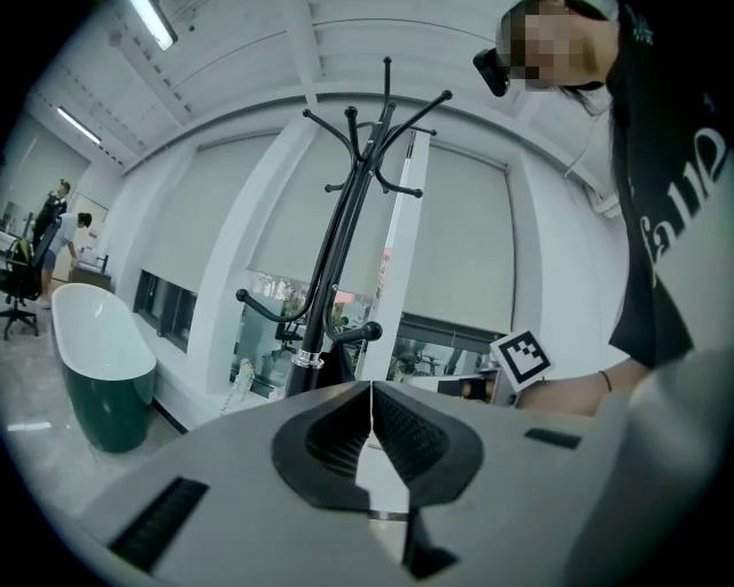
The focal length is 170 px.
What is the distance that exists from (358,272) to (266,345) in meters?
0.948

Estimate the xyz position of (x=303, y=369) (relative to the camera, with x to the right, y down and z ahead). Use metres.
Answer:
(-0.105, 0.121, 0.255)

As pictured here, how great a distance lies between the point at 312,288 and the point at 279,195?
110.4cm

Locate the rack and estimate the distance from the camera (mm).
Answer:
(343, 218), 295 mm

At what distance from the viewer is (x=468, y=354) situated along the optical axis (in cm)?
97.9

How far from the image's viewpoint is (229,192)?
1.086m

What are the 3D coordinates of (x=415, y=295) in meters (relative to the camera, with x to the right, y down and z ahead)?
(0.256, 0.005, 0.926)

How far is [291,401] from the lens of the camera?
3.05 inches

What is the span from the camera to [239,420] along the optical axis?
0.177 ft

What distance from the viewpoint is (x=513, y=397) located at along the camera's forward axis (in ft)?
0.457

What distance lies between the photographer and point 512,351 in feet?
0.540

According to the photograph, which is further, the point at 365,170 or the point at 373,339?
the point at 365,170

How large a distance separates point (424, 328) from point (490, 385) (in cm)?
81.9

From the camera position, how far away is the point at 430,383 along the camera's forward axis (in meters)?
0.206

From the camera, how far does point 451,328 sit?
37.45 inches

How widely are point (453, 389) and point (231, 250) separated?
1124 mm

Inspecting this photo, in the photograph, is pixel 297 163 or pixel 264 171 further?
pixel 297 163
